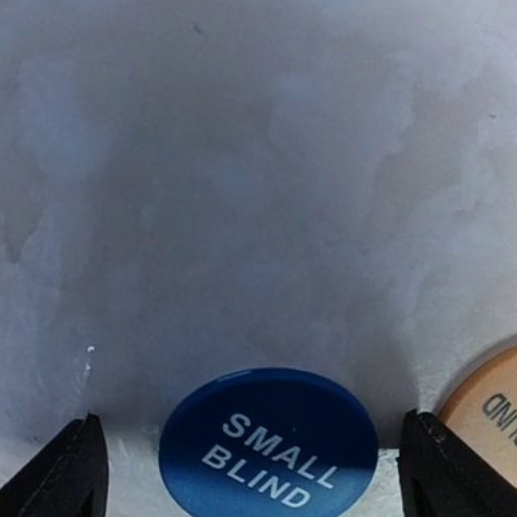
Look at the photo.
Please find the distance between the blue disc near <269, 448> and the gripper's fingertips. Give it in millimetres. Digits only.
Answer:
5
